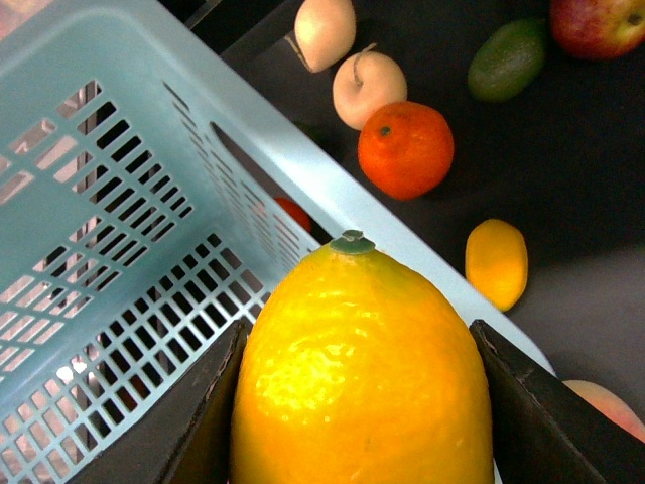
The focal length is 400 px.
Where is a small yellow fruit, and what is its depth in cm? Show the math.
Pixel: (495, 263)
Edge pixels: (465, 265), (528, 265)
Size in pixels = 528 − 465 = 63 px
Real size ≈ 5.1 cm
Distance = focal length × real size ÷ size in pixels = 400 × 5.1 ÷ 63 = 32.4 cm
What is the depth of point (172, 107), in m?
0.219
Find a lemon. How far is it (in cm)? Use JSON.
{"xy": [362, 374], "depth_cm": 6.9}
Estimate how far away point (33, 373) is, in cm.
32.3
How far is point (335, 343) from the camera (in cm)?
7.2
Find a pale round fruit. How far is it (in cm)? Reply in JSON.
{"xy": [368, 89], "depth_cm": 41.7}
